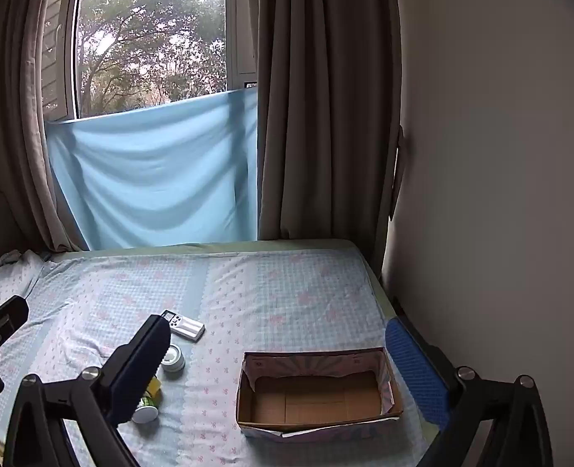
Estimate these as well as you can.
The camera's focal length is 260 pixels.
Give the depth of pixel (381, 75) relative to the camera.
approximately 0.775m
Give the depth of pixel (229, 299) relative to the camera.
approximately 0.782m
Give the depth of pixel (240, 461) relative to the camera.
approximately 0.356m
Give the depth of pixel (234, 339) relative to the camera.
approximately 0.651m
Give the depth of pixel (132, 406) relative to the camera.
approximately 0.064m
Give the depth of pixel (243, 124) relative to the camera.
approximately 1.051m
